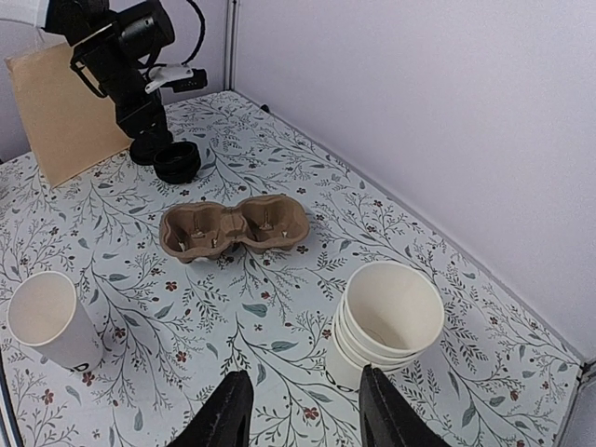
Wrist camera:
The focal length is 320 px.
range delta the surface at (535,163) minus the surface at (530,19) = 84 mm
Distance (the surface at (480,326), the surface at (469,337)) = 33 mm
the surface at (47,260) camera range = 387 mm
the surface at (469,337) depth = 395 mm
